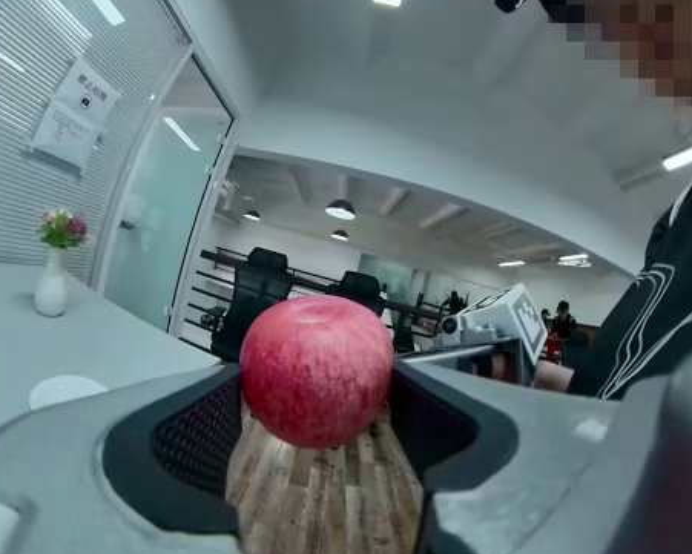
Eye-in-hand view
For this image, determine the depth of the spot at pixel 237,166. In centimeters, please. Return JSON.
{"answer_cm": 404}
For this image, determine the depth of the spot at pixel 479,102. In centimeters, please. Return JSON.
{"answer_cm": 220}
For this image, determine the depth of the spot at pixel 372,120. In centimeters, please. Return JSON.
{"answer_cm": 215}
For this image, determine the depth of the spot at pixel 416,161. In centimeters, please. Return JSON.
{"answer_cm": 218}
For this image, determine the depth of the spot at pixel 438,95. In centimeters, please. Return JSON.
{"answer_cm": 218}
